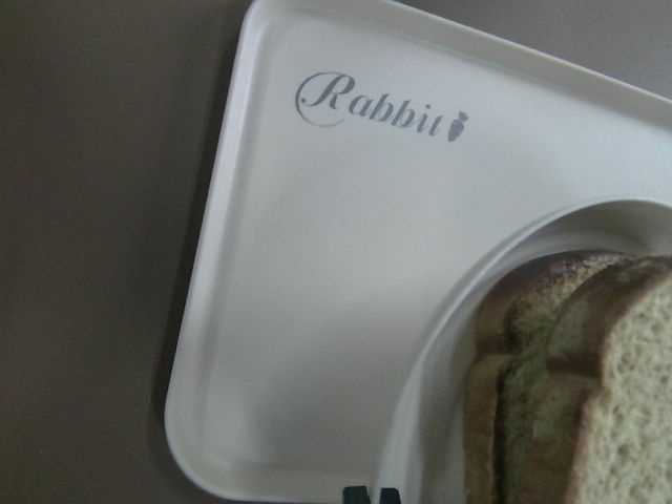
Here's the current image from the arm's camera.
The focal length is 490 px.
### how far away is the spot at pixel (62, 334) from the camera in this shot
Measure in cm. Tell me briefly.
About 19.2 cm.

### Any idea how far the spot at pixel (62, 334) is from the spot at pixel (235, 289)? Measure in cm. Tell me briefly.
About 6.9 cm apart.

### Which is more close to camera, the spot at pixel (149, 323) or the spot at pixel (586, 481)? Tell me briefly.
the spot at pixel (586, 481)

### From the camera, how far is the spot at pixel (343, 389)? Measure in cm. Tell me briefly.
About 22.1 cm.

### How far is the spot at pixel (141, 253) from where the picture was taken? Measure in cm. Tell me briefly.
Somewhere near 20.3 cm.

